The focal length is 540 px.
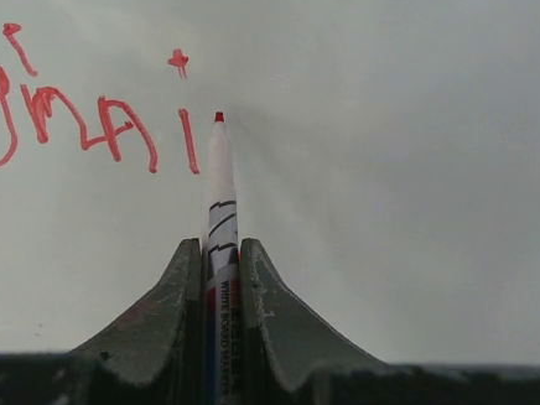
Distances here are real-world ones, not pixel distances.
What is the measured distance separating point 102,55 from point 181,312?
124 millimetres

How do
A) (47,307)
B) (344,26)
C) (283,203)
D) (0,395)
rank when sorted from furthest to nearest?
(47,307) → (283,203) → (344,26) → (0,395)

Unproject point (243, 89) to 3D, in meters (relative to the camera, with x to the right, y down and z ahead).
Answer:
(-0.009, -0.038, 0.178)

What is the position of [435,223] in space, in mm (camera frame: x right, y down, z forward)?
(58, 7, 193)

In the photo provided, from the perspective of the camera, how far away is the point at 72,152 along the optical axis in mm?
211

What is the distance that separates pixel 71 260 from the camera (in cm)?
25.0

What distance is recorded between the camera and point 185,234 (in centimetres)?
22.3

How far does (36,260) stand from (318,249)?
14.1 centimetres

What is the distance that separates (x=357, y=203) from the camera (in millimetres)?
195

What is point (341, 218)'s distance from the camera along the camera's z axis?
20.0cm

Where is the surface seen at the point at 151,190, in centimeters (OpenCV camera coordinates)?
(-4.8, -0.5, 21.3)

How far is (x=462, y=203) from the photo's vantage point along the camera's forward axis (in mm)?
185

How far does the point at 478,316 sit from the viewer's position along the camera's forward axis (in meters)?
0.213

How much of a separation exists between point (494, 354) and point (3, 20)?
0.228m

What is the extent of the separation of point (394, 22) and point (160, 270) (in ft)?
0.479

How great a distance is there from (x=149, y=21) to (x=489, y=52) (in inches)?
4.13

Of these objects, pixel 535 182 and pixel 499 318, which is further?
pixel 499 318

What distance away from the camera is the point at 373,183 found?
188mm

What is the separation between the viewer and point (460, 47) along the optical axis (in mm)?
155

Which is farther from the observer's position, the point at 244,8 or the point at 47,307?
the point at 47,307

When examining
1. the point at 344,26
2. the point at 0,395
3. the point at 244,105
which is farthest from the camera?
the point at 244,105

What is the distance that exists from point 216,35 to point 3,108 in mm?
98

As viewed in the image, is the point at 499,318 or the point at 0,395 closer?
the point at 0,395
